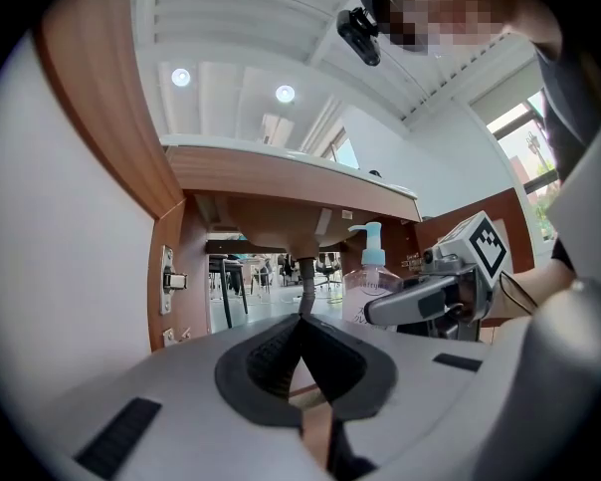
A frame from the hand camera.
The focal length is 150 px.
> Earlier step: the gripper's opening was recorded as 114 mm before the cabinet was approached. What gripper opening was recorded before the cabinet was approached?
The recorded gripper opening was 114 mm.
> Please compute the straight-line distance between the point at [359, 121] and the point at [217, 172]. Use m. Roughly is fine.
4.2 m.
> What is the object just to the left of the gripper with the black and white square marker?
It is a clear bottle with a light blue pump top.
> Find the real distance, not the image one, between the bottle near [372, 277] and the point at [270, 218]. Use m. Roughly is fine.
0.2 m.
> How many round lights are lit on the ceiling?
Two lights.
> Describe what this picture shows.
A wide-angle view looks into an open wooden cabinet under a sink, where a gripper held by a person is next to a pump bottle, with a bright room behind.
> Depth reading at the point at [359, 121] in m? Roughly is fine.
2.9 m.
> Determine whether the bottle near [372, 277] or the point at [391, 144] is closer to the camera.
The bottle near [372, 277].
